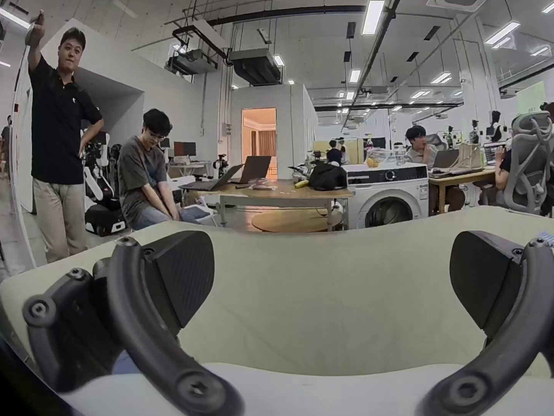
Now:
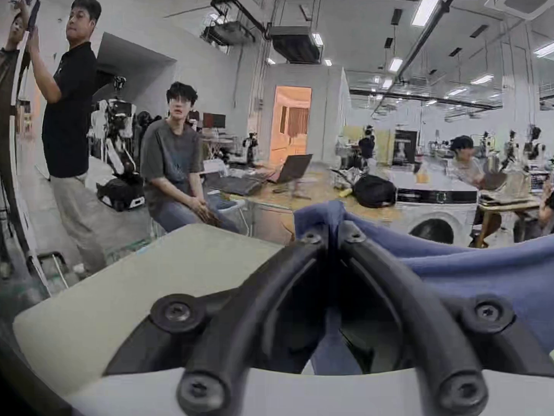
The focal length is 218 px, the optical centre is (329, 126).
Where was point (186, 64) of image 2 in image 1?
[153, 95]
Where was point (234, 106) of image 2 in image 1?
[203, 133]
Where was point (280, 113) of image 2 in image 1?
[249, 137]
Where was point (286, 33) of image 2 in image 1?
[246, 57]
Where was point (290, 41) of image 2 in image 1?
[250, 64]
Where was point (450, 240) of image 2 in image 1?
[410, 217]
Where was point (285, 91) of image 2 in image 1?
[251, 114]
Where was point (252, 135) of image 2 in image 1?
[221, 157]
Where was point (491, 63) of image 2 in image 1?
[447, 61]
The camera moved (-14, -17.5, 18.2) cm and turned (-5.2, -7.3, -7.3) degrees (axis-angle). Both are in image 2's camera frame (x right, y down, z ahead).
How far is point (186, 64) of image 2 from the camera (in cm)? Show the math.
Match in image 1: (153, 95)
Lens distortion: too large to triangulate
Depth: about 418.2 cm
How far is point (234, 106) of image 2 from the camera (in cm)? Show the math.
Match in image 1: (203, 133)
Lens distortion: too large to triangulate
Depth: about 579.2 cm
